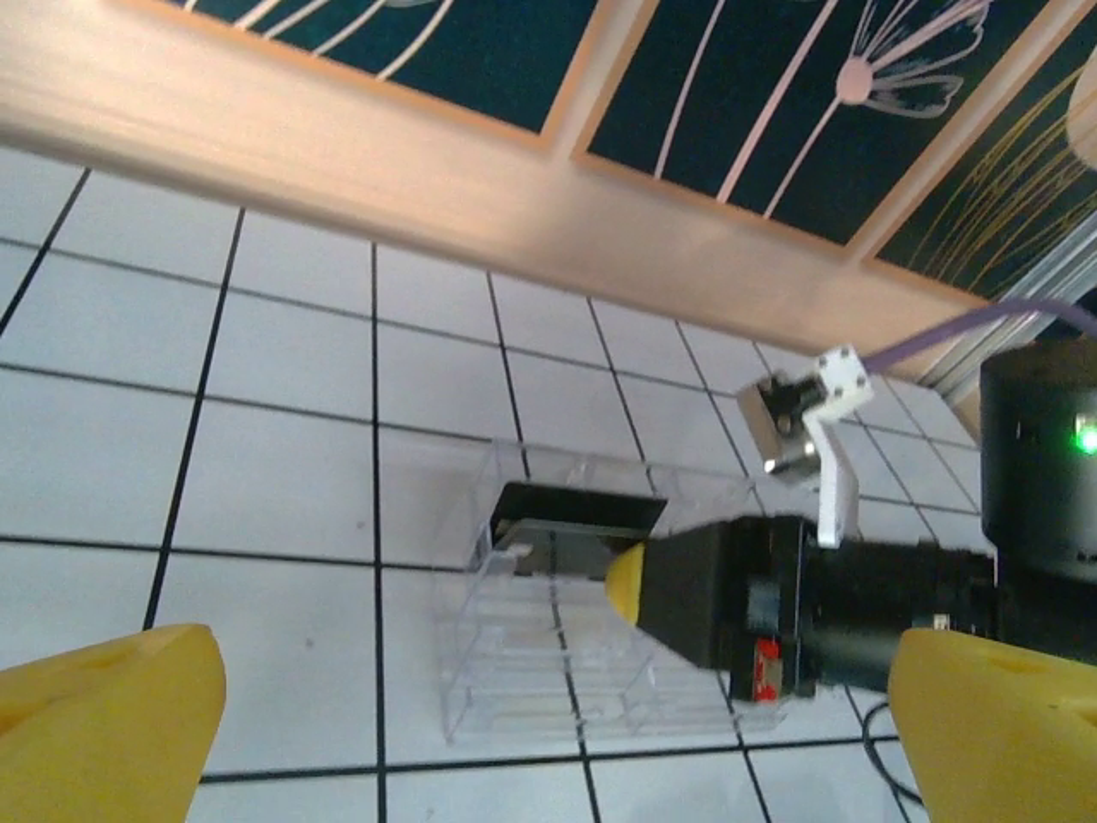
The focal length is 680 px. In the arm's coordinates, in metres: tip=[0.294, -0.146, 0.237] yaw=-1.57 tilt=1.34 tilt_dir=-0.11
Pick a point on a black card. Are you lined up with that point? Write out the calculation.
Black card: at (573, 511)
Spot straight below the gripper: below the picture
Error right in the picture ≈ 0.072 m
Error up in the picture ≈ 0.153 m
Picture right, in the arm's axes = (cos(yaw), sin(yaw)) = (cos(-1.57), sin(-1.57)) = (0.001, -1.000)
Picture up, in the arm's axes = (-sin(yaw), cos(yaw)) = (1.000, 0.001)
Move = error right × picture right + error up × picture up = 0.072 × (0.001, -1.000) + 0.153 × (1.000, 0.001) = (0.153, -0.072) m
Goal = tip + move = (0.294, -0.146) + (0.153, -0.072) = (0.447, -0.218) m
Length of the move = √(0.153² + (-0.072)²) = 0.169 m
Lined up (within 0.02 m)? 0.169 ≥ 0.02, so no
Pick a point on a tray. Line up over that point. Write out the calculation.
Tray: at (549, 645)
Spot straight below the gripper: below the picture
Error right in the picture ≈ 0.103 m
Error up in the picture ≈ 0.143 m
Picture right, in the arm's axes = (cos(yaw), sin(yaw)) = (cos(-1.57), sin(-1.57)) = (0.001, -1.000)
Picture up, in the arm's axes = (-sin(yaw), cos(yaw)) = (1.000, 0.001)
Move = error right × picture right + error up × picture up = 0.103 × (0.001, -1.000) + 0.143 × (1.000, 0.001) = (0.143, -0.103) m
Goal = tip + move = (0.294, -0.146) + (0.143, -0.103) = (0.437, -0.249) m
Length of the move = √(0.143² + (-0.103)²) = 0.176 m
Lined up already (within 0.02 m)? 0.176 ≥ 0.02, so no
